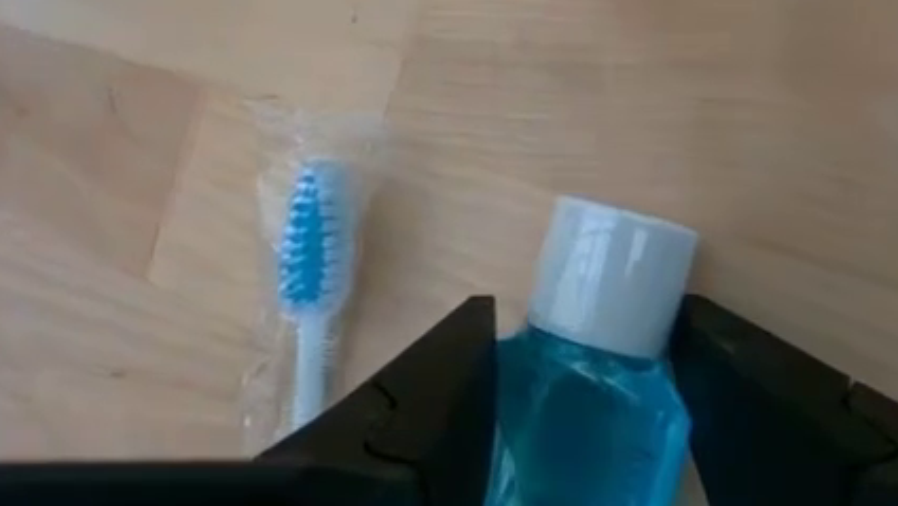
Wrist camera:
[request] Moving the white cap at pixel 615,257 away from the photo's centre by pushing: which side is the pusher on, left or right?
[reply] Left.
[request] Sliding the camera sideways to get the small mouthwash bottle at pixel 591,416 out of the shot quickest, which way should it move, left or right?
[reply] Left.
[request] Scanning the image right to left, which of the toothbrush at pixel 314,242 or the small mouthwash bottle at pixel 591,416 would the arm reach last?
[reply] The toothbrush.
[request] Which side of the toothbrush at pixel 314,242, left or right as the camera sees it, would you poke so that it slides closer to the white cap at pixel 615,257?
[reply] Left.
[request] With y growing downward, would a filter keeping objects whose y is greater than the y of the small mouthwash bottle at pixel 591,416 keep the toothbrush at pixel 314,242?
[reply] No.
